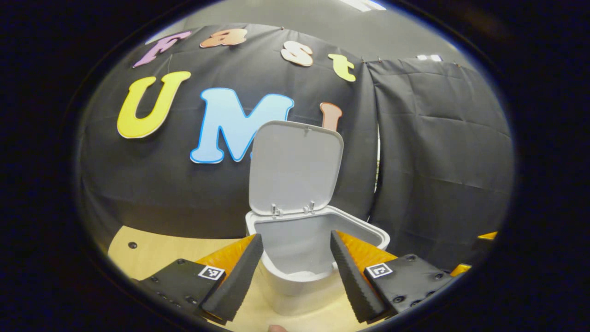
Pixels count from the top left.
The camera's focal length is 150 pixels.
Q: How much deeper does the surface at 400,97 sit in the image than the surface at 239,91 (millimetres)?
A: 279
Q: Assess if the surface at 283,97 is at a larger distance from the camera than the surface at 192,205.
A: yes
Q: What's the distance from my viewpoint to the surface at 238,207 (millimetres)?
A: 574
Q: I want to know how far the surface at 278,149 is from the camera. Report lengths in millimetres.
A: 295
